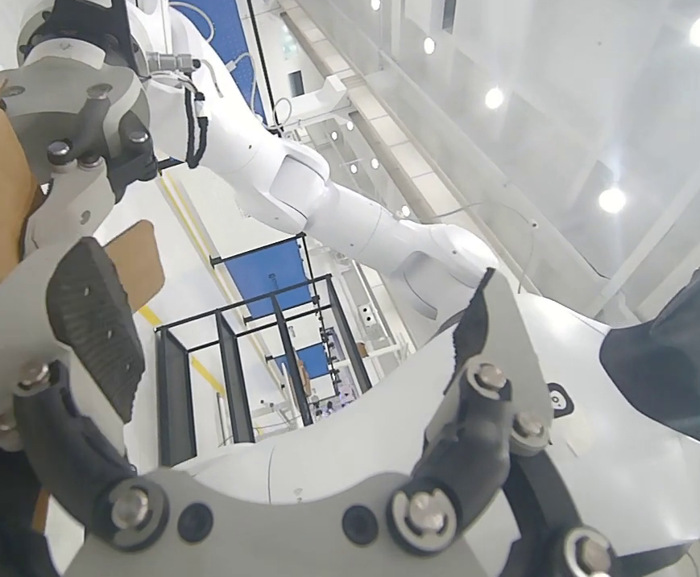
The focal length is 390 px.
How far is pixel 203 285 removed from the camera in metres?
3.636

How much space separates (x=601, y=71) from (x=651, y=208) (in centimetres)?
127.8

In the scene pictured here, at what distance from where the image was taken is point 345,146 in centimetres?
647.7

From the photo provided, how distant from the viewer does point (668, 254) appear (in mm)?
3697

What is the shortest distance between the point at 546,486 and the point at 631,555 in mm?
410

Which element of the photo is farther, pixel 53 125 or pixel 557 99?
pixel 557 99

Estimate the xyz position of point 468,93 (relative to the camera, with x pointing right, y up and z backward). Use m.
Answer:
(1.478, 2.417, -4.846)

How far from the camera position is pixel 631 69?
10.673 feet

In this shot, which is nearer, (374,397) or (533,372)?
(533,372)

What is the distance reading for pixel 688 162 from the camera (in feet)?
10.671

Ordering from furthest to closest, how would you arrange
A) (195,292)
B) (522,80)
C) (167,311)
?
(522,80)
(195,292)
(167,311)

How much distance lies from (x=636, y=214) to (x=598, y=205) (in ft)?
1.182

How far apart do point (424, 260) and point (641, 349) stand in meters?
0.261

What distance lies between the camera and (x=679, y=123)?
317.1 cm

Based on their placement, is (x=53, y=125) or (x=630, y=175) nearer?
(x=53, y=125)

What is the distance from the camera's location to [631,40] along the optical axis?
3139 millimetres

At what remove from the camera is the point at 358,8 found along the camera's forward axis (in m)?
5.802

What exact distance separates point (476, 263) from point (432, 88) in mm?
5556

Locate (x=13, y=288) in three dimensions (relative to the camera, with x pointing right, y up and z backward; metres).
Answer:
(-0.075, -0.001, -0.074)

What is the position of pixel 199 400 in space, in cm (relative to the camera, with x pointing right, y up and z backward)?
(-103.6, -78.2, -260.5)

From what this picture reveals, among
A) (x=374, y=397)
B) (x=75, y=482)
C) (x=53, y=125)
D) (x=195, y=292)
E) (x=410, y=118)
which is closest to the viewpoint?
(x=75, y=482)

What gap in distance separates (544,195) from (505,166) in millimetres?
591

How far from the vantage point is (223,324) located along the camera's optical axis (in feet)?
7.437
